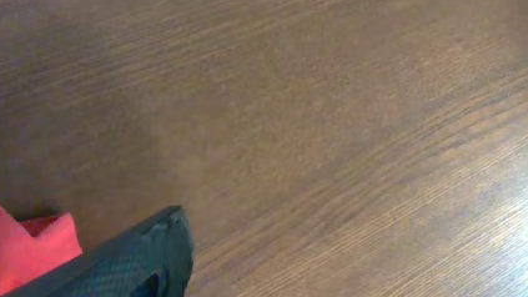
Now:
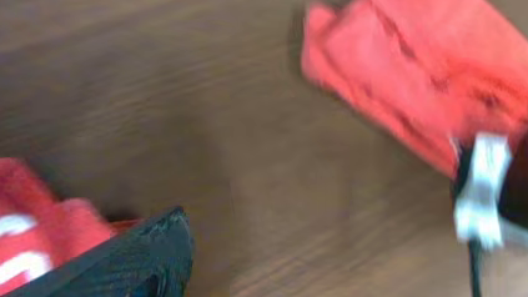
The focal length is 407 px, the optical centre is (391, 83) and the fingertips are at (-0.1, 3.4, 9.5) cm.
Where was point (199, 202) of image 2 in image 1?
[130, 192]
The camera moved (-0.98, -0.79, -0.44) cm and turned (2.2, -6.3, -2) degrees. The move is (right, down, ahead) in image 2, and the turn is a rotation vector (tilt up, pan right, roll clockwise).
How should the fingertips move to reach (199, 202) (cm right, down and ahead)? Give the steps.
Match in image 1: (130, 192)
Lens distortion: small
Without the rotation = (130, 192) rotated by (-2.2, 6.3, 2) degrees = (183, 194)
Parallax in x = 183 - 199 = -16 px
Pixels from centre = 183 - 391 = -208 px
Depth = (focal length * move right - pixels from centre * move ahead) / parallax = (407 * (-0.98) - (-208) * (-0.44)) / (-16) = (-398.86 - 91.52) / (-16) = -490.38 / (-16) = 30.6 cm
Right of the camera ~ -14.6 cm
Down from the camera ~ 9.1 cm
Offset = (right, down, depth) - fingertips = (-14.6, 9.1, 30.6) - (-0.1, 3.4, 9.5) = (-14.5, 5.7, 21.1) cm
If I closed now, would that point be between the fingertips? no
